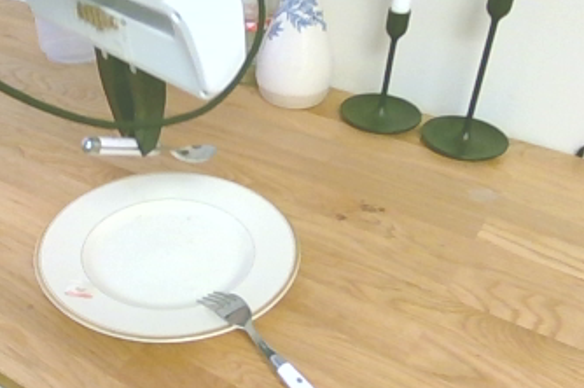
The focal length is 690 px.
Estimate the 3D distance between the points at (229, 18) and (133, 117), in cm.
13.8
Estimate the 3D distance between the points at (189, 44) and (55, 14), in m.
0.154
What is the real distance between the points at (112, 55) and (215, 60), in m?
0.109
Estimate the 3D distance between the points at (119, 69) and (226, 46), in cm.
11.5
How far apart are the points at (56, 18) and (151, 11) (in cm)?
11.5
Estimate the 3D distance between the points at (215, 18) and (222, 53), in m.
0.023
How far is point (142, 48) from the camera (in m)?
0.461
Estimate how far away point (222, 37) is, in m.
0.425
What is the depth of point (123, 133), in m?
0.562
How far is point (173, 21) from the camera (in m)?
0.418
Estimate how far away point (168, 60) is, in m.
0.447
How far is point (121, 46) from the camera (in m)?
0.478
